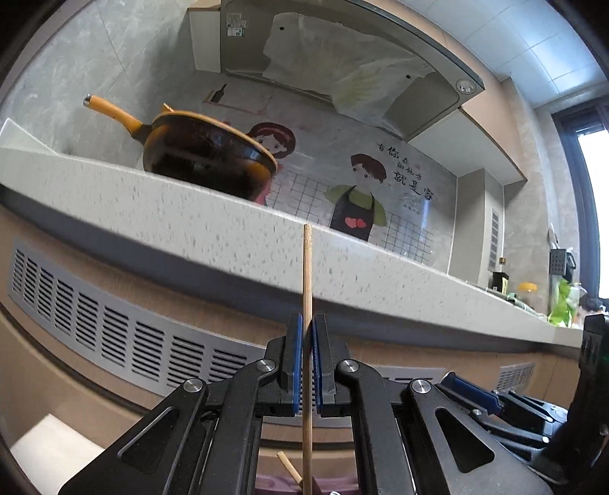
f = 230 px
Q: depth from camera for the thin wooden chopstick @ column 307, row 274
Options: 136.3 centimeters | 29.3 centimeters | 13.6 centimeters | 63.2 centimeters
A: 13.6 centimeters
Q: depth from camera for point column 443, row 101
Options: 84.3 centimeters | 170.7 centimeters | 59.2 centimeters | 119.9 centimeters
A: 59.2 centimeters
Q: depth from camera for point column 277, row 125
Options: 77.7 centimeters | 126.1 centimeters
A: 77.7 centimeters
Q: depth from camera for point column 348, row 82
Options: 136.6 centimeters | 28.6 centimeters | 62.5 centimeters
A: 62.5 centimeters
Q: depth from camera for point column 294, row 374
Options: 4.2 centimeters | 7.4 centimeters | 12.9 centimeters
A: 7.4 centimeters
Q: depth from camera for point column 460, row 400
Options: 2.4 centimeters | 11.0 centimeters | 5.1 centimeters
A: 11.0 centimeters
